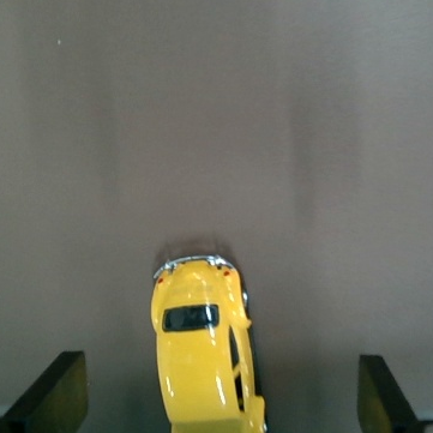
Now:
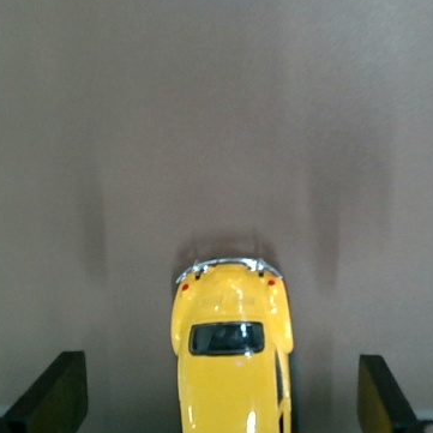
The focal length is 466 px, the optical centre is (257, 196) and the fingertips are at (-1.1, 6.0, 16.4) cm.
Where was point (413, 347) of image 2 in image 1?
[351, 319]
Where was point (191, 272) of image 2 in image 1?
[164, 269]
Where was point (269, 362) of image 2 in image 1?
[223, 335]
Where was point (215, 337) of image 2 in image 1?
[182, 317]
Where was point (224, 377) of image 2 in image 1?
[190, 348]
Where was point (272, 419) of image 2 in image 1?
[230, 380]
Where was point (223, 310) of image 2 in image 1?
[188, 296]
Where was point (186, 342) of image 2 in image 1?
[161, 322]
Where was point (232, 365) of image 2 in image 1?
[195, 338]
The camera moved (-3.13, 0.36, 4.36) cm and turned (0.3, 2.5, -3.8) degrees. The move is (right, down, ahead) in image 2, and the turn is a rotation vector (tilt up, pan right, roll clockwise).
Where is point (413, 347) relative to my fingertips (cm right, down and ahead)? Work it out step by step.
In image 1: (351, 319)
Lens distortion: small
With the camera's turn undone = (351, 319) rotated by (-0.3, -2.5, 3.8) degrees = (322, 326)
Parallax in x = 322 - 413 = -91 px
Pixels from centre = 322 - 257 = 65 px
Depth = (focal length × move right - pixels from centre × move ahead) / parallax = (466 × (-3.13) - 65 × 4.36) / (-91) = (-1458.58 - 283.4) / (-91) = -1741.98 / (-91) = 19.1 cm
Right of the camera = (x - centre x) × depth / focal length = (413 - 257) × 19.1 / 466 = 6.4 cm
Down from the camera = (y - centre y) × depth / focal length = (347 - 196) × 19.1 / 466 = 6.2 cm
Offset = (right, down, depth) - fingertips = (6.4, 6.2, 19.1) - (-1.1, 6.0, 16.4) = (7.5, 0.2, 2.7) cm
Between the fingers? no
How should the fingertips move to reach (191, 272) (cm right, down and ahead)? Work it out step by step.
In image 1: (164, 269)
Lens distortion: small
With the camera's turn undone = (164, 269) rotated by (-0.3, -2.5, 3.8) degrees = (138, 265)
Parallax in x = 138 - 191 = -53 px
Pixels from centre = 138 - 257 = -119 px
Depth = (focal length × move right - pixels from centre × move ahead) / parallax = (466 × (-3.13) - (-119) × 4.36) / (-53) = (-1458.58 - (-518.84)) / (-53) = -939.74 / (-53) = 17.7 cm
Right of the camera = (x - centre x) × depth / focal length = (191 - 257) × 17.7 / 466 = -2.5 cm
Down from the camera = (y - centre y) × depth / focal length = (272 - 196) × 17.7 / 466 = 2.9 cm
Offset = (right, down, depth) - fingertips = (-2.5, 2.9, 17.7) - (-1.1, 6.0, 16.4) = (-1.4, -3.1, 1.3) cm
Between the fingers? no
